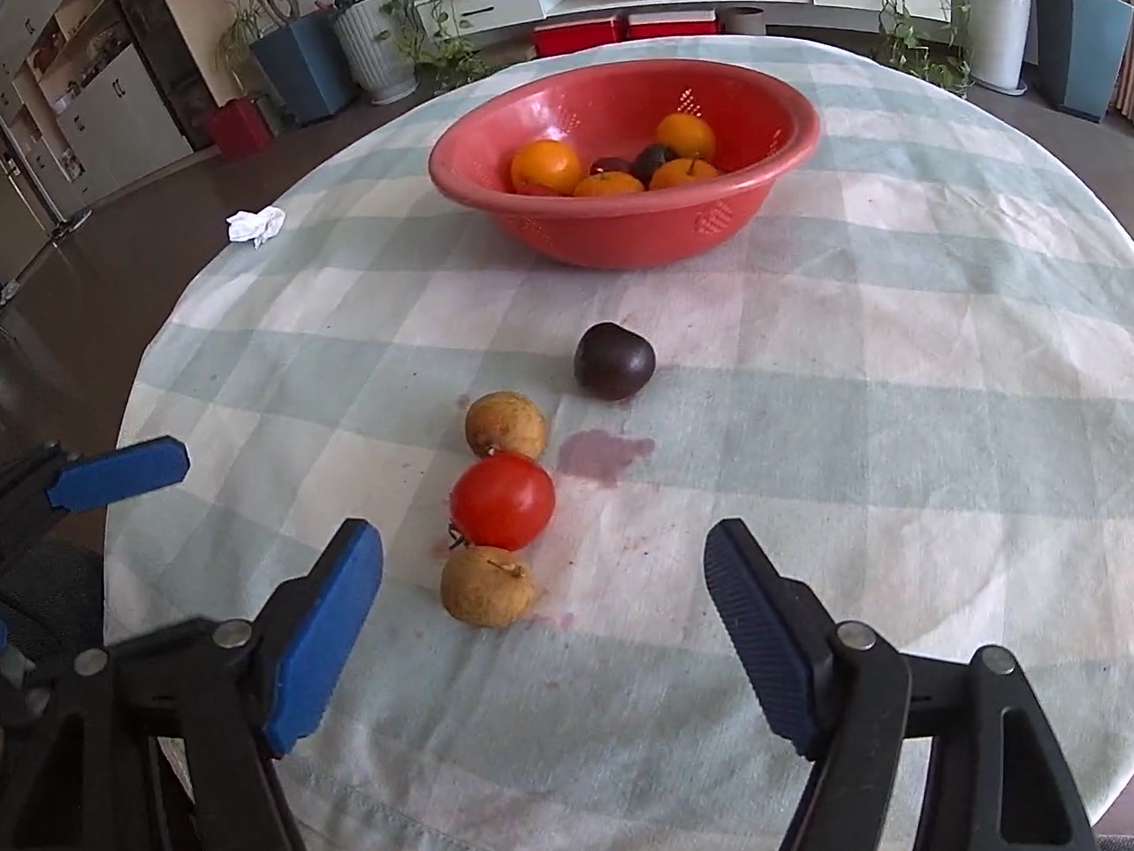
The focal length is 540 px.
1. Would you mind estimating how wide the red tomato is in cm?
3.0
2. What is the depth value of the white tissue in cm?
36.9
3. What's farther from the viewpoint: the red colander bowl or the red tomato?
red colander bowl
